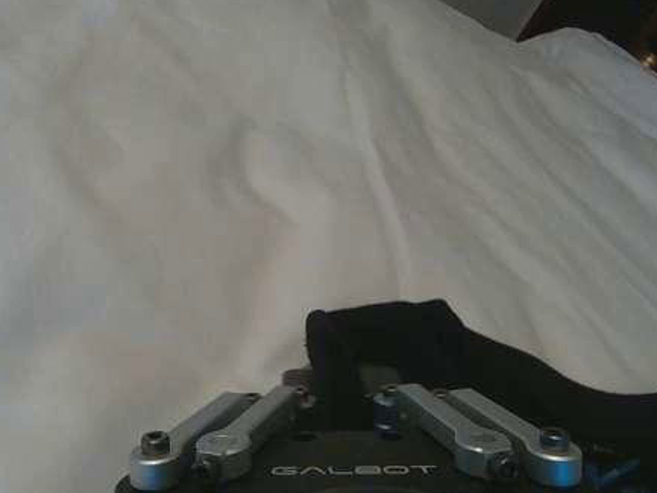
closer to camera: point column 276, row 131 or point column 358, row 90?
=> Point column 276, row 131
Estimate how far point column 339, row 56 lies from point column 172, row 389 in the physical scene. Give it in cm.
=> 39.0 cm
How far is point column 276, row 131 from point column 578, row 217, in cm?
=> 28.2 cm
